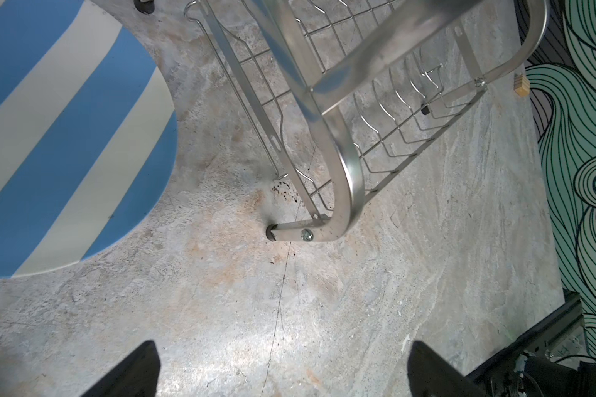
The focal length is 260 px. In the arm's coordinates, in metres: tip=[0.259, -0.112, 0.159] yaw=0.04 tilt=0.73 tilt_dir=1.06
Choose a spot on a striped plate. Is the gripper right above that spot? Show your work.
Striped plate: pixel (47, 126)
Spot straight below the gripper: (207, 287)
Error right in the picture ≈ -0.120 m
Error up in the picture ≈ 0.118 m
Picture right, in the arm's axes = (cos(yaw), sin(yaw)) = (cos(0.04), sin(0.04)) = (0.999, 0.040)
Picture up, in the arm's axes = (-sin(yaw), cos(yaw)) = (-0.040, 0.999)
Move = error right · picture right + error up · picture up = -0.120 · (0.999, 0.040) + 0.118 · (-0.040, 0.999) = (-0.125, 0.113) m
Target = tip + move = (0.259, -0.112) + (-0.125, 0.113) = (0.134, 0.001) m
Distance to move = √((-0.125)² + 0.113²) = 0.169 m
Lined up (within 0.02 m)? 0.169 ≥ 0.02, so no
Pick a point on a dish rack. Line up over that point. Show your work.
Dish rack: pixel (351, 60)
Spot straight below the gripper: (207, 287)
Error right in the picture ≈ 0.018 m
Error up in the picture ≈ 0.098 m
Picture right, in the arm's axes = (cos(yaw), sin(yaw)) = (cos(0.04), sin(0.04)) = (0.999, 0.040)
Picture up, in the arm's axes = (-sin(yaw), cos(yaw)) = (-0.040, 0.999)
Move = error right · picture right + error up · picture up = 0.018 · (0.999, 0.040) + 0.098 · (-0.040, 0.999) = (0.014, 0.099) m
Target = tip + move = (0.259, -0.112) + (0.014, 0.099) = (0.273, -0.013) m
Distance to move = √(0.014² + 0.099²) = 0.100 m
Lined up to begin with (within 0.02 m)? 0.100 ≥ 0.02, so no
